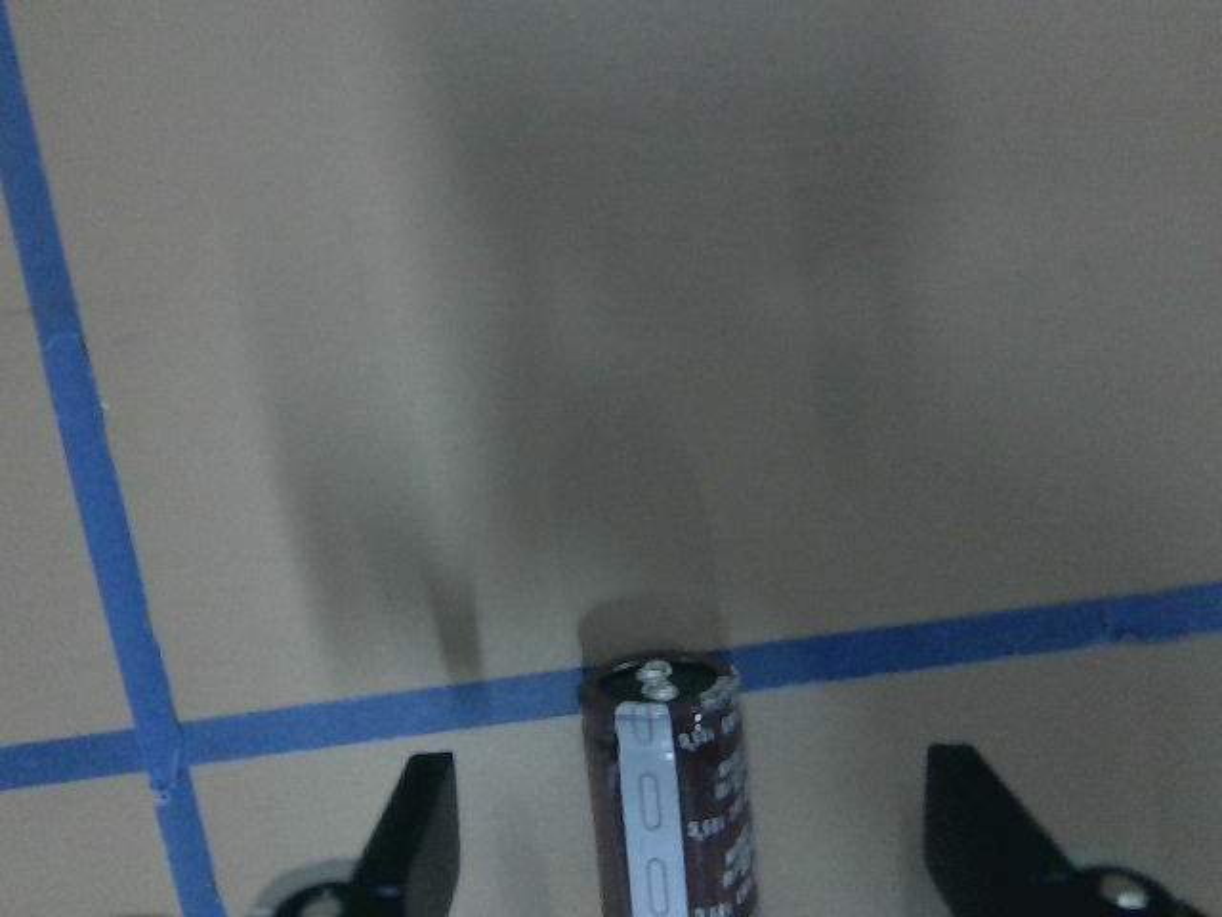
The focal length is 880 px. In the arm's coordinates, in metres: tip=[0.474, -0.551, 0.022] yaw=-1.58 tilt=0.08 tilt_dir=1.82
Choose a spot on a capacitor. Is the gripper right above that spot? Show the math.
Capacitor: pixel (659, 711)
Going straight down, the gripper lands at: (684, 755)
Error right in the image ≈ -0.005 m
Error up in the image ≈ 0.009 m
Image right, in the arm's axes = (cos(yaw), sin(yaw)) = (cos(-1.58), sin(-1.58)) = (-0.009, -1.000)
Image up, in the arm's axes = (-sin(yaw), cos(yaw)) = (1.000, -0.009)
Move = error right * image right + error up * image up = -0.005 * (-0.009, -1.000) + 0.009 * (1.000, -0.009) = (0.009, 0.005) m
Target = tip + move = (0.474, -0.551) + (0.009, 0.005) = (0.483, -0.546) m
Length of the move = sqrt(0.009^2 + 0.005^2) = 0.010 m
Lined up (within 0.02 m)? 0.010 < 0.02, so yes
